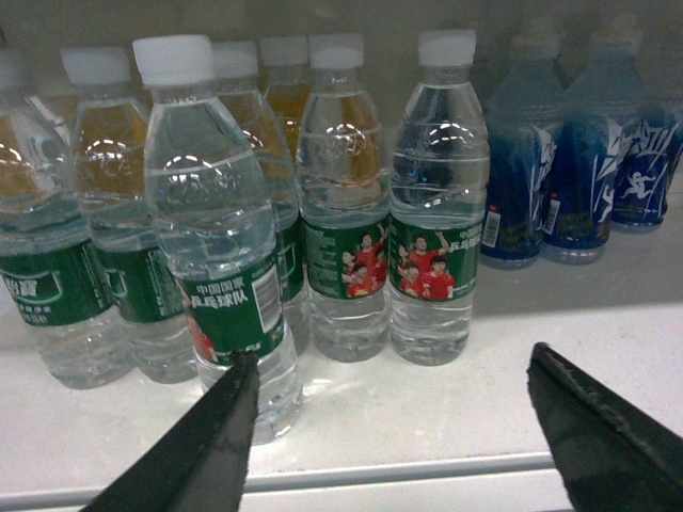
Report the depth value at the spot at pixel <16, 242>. Roughly 25.4cm
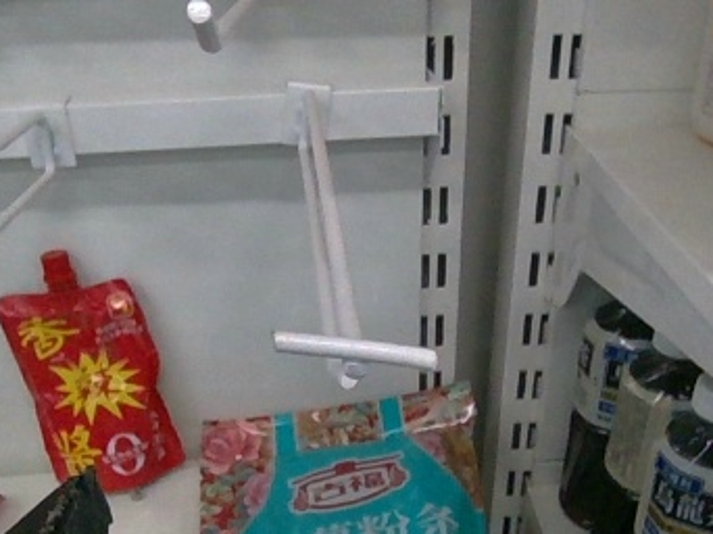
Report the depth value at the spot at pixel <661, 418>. Roughly 47.7cm
